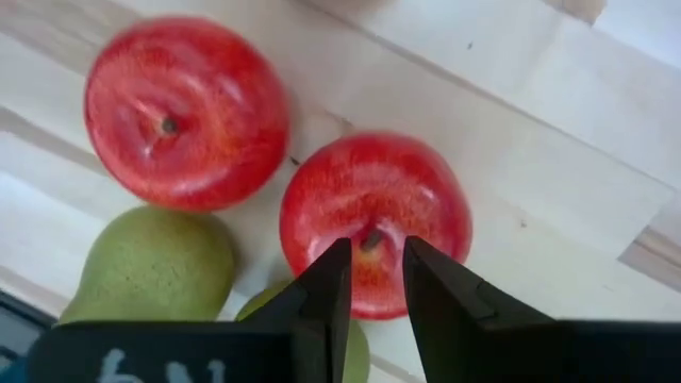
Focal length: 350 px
**Question:** To get the red apple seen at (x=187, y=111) out of the picture by the longest sideways route, do I slide it right or left?
**Answer:** right

**Question:** Would turning the camera right swing it toward or away from the red apple?
**Answer:** away from

